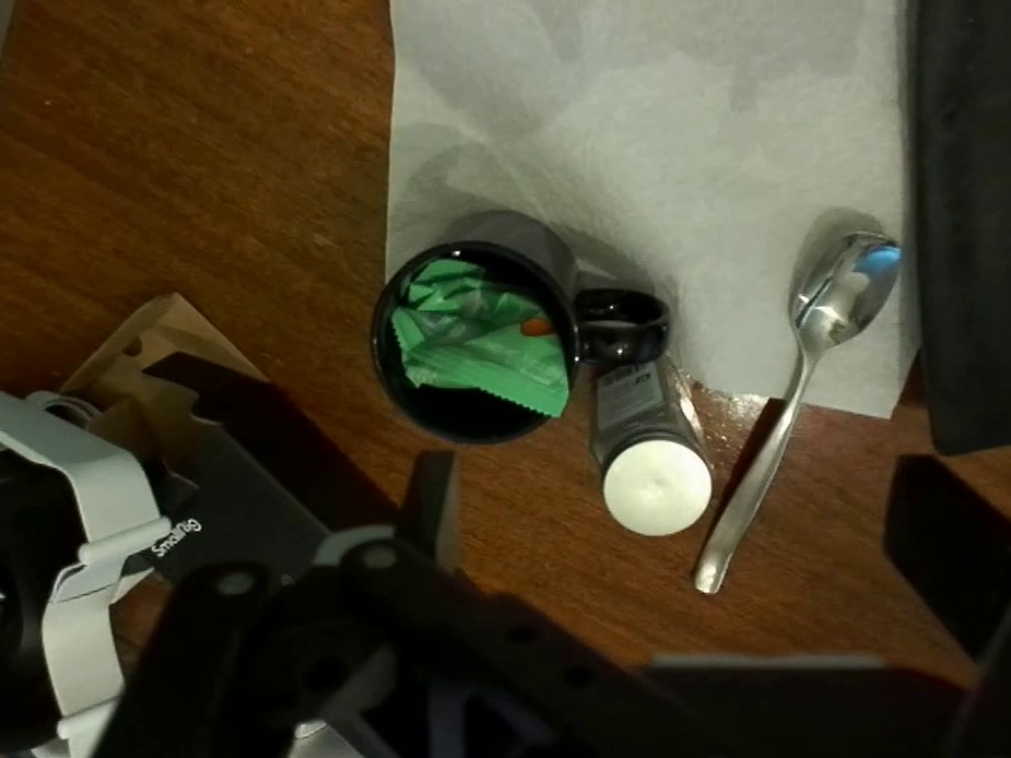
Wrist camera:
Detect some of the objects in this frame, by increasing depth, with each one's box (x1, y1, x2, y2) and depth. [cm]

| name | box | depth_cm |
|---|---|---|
| green wrapped packet | [391, 259, 569, 417] | 33.1 |
| black mug | [372, 211, 670, 443] | 33.7 |
| silver spoon | [694, 232, 901, 594] | 35.0 |
| white paper napkin | [387, 0, 918, 416] | 36.2 |
| black cardboard box | [62, 295, 399, 581] | 36.7 |

